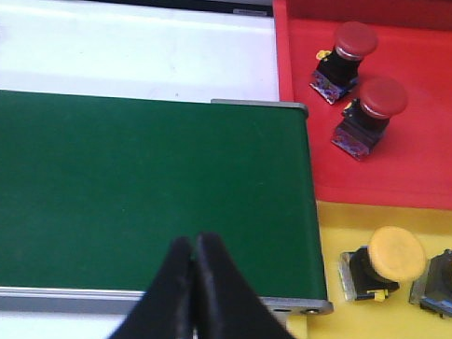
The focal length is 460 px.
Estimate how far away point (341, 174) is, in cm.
41.2
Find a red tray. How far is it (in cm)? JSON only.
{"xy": [432, 162], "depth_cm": 42.4}
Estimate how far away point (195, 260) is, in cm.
9.7
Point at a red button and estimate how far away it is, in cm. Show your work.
Position in the image: (356, 37)
Opposite edges: (339, 27), (373, 50)
Apparent size = √((373 − 339)² + (50 − 27)²) = 41 px
Physical size ≈ 3.5 cm
Depth = focal length × physical size ÷ apparent size = 460 × 3.5 ÷ 41 = 39.3 cm
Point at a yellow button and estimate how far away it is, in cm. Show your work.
Position in the image: (397, 255)
Opposite edges: (369, 254), (425, 254)
Apparent size = 425 − 369 = 56 px
Physical size ≈ 3.6 cm
Depth = focal length × physical size ÷ apparent size = 460 × 3.6 ÷ 56 = 29.6 cm
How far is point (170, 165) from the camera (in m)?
0.333
